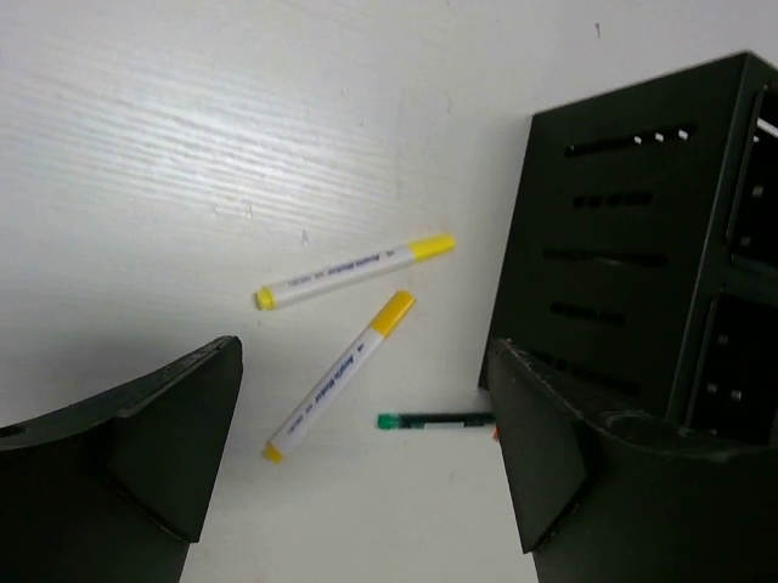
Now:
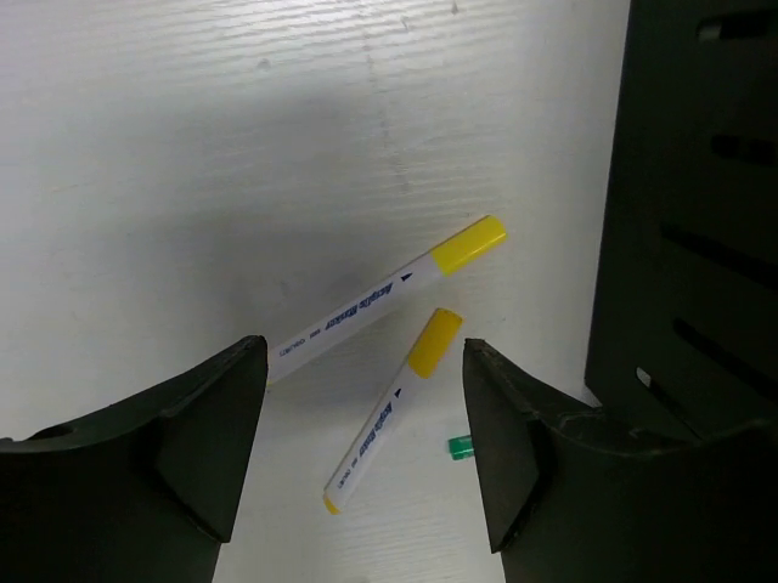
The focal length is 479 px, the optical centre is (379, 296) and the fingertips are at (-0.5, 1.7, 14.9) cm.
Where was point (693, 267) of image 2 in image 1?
[563, 269]
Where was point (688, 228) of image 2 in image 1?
[560, 248]
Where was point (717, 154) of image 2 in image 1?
[576, 207]
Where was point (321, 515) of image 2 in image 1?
[260, 466]
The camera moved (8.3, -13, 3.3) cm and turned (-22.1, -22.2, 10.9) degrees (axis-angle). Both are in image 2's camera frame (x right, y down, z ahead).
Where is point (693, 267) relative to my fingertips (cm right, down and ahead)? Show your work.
Same point in image 1: (563, 269)
Lens distortion: small
Without the rotation = (563, 269) rotated by (22.1, 22.2, -10.9) degrees = (847, -50)
Parallax in y = -50 − 267 = -317 px
Pixels from centre = -50 − 296 = -346 px
Depth = (focal length × move down − pixels from centre × move ahead) / parallax = (479 × (-13) − (-346) × 3.3) / (-317) = (-6227 − (-1141.8)) / (-317) = -5085.2 / (-317) = 16.0 cm
Right of the camera = (x − centre x) × depth / focal length = (693 − 379) × 16.0 / 479 = 10.5 cm
Down from the camera = (y − centre y) × depth / focal length = (267 − 296) × 16.0 / 479 = -1.0 cm
From the fingertips = (right, down, depth) − fingertips = (10.5, -1.0, 16.0) − (-0.5, 1.7, 14.9) = (11.0, -2.7, 1.1) cm
Is that point where the fingertips would close? no
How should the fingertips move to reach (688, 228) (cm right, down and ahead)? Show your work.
Same point in image 1: (560, 248)
Lens distortion: small
Without the rotation = (560, 248) rotated by (22.1, 22.2, -10.9) degrees = (843, -84)
Parallax in y = -84 − 228 = -312 px
Pixels from centre = -84 − 296 = -380 px
Depth = (focal length × move down − pixels from centre × move ahead) / parallax = (479 × (-13) − (-380) × 3.3) / (-312) = (-6227 − (-1254)) / (-312) = -4973 / (-312) = 15.9 cm
Right of the camera ≈ 10.4 cm
Down from the camera ≈ -2.3 cm
From the fingertips = (right, down, depth) − fingertips = (10.4, -2.3, 15.9) − (-0.5, 1.7, 14.9) = (10.9, -4.0, 1.0) cm
Is that point where the fingertips would close? no
